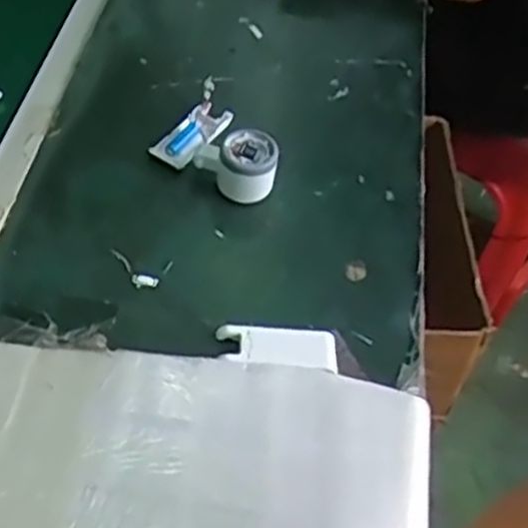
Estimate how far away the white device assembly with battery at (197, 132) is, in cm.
81.0
